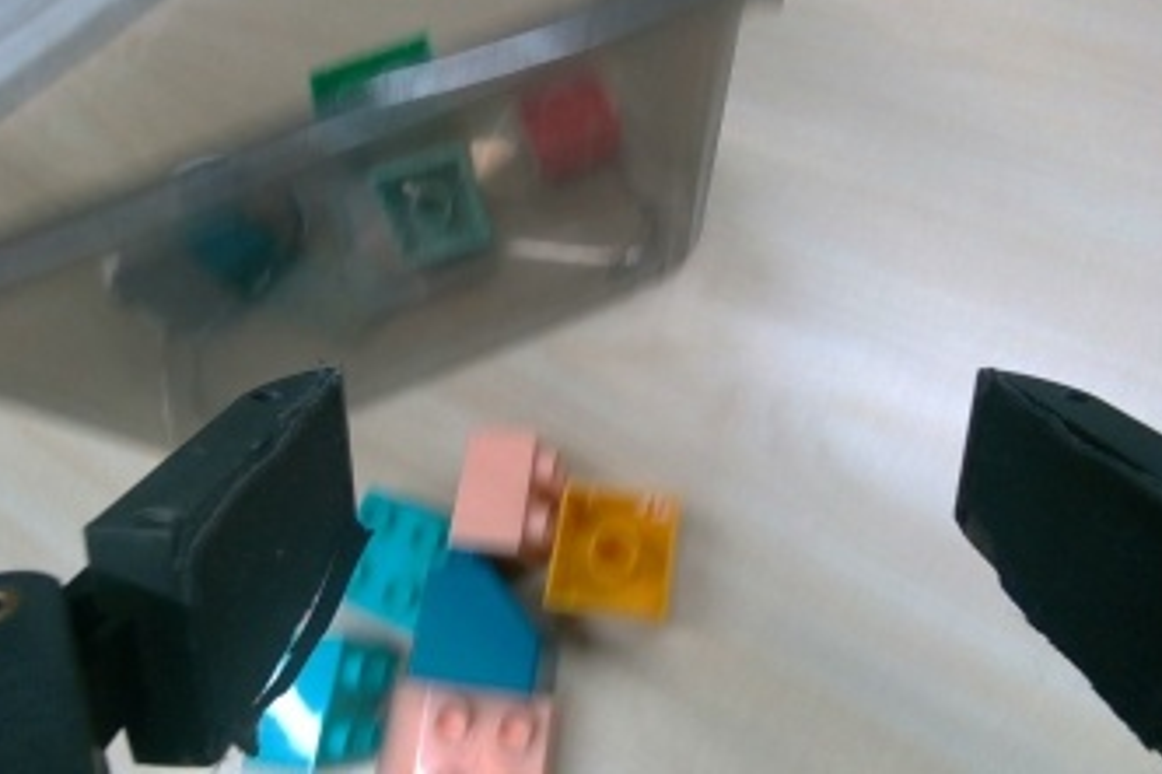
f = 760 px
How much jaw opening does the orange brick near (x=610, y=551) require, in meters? I'd say 0.032 m.
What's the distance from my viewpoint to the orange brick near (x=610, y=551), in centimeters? That's 20.4 cm.
